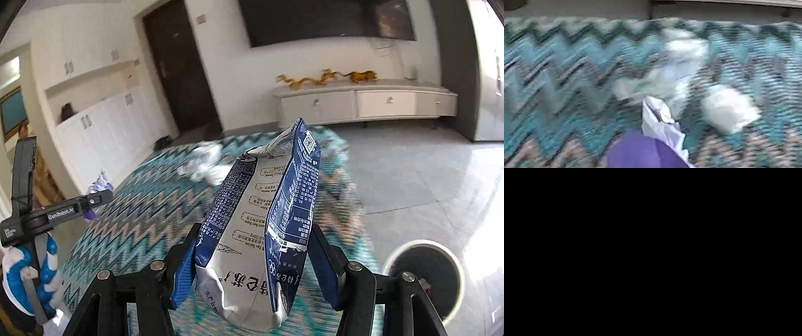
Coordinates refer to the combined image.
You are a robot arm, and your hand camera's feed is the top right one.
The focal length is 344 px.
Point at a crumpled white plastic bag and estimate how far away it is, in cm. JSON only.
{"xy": [663, 75], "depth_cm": 33.2}
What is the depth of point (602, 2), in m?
1.567
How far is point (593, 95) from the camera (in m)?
0.354
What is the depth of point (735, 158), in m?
0.305
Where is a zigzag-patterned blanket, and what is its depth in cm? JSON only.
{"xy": [507, 159], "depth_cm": 27.5}
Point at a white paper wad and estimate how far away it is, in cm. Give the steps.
Location: (730, 109)
Edges: (707, 91), (746, 125)
Size in pixels = sqrt((746 - 707)^2 + (125 - 91)^2) = 52 px
True size ≈ 5.2 cm
Distance = focal length * true size / size in pixels = 344 * 5.2 / 52 = 34.4 cm
